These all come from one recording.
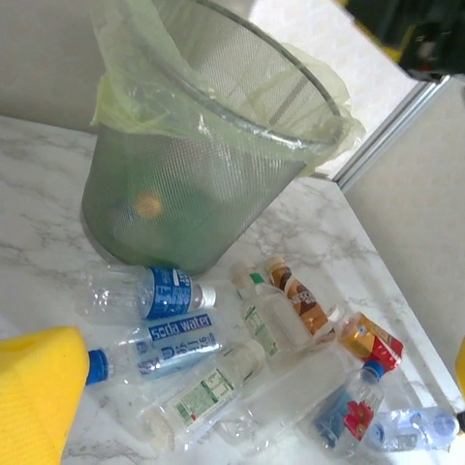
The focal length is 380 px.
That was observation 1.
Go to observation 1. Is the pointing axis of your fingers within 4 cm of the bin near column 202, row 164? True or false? False
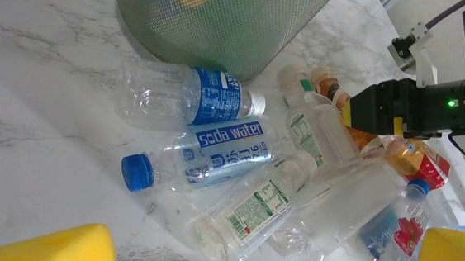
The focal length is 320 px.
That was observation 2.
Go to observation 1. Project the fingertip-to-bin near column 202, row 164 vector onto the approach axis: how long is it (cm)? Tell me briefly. Looks like 27.9 cm.
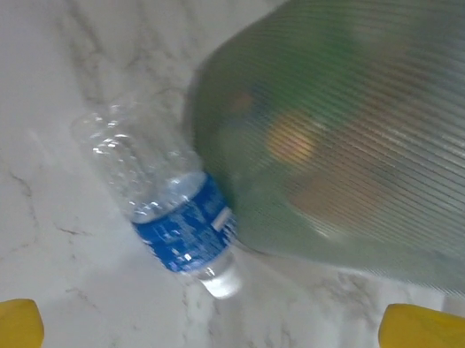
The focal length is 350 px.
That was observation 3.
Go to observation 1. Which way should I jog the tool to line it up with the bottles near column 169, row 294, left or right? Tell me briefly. left
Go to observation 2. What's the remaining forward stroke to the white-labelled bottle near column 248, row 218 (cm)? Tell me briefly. About 15.0 cm, forward only.
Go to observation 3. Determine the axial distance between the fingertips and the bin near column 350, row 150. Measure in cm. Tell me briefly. About 9.9 cm.
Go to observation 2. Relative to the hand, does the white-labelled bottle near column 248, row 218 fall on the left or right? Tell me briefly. Left!
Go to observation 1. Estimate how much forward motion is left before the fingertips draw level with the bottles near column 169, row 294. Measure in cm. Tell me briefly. Looks like 27.6 cm.
